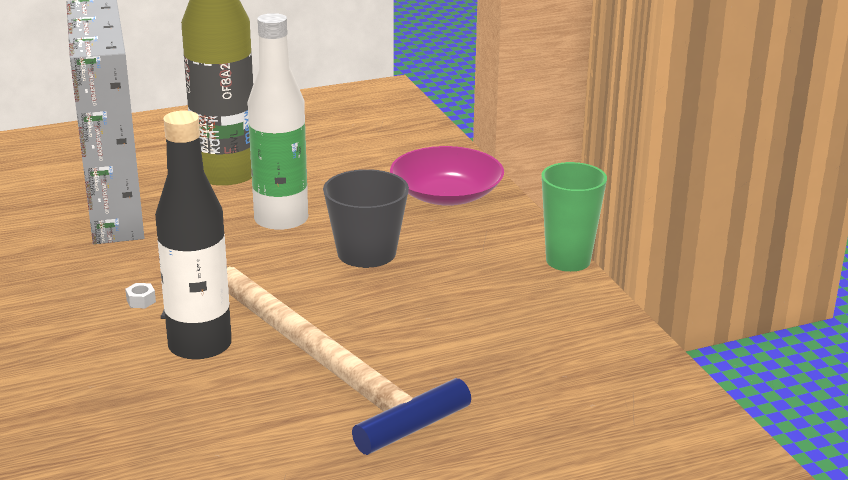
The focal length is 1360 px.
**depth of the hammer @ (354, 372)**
approx. 1.20 meters

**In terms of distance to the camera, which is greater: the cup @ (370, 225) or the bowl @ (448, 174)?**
the bowl

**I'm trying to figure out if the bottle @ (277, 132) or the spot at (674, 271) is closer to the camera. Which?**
the bottle @ (277, 132)

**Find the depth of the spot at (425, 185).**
approx. 1.57 meters

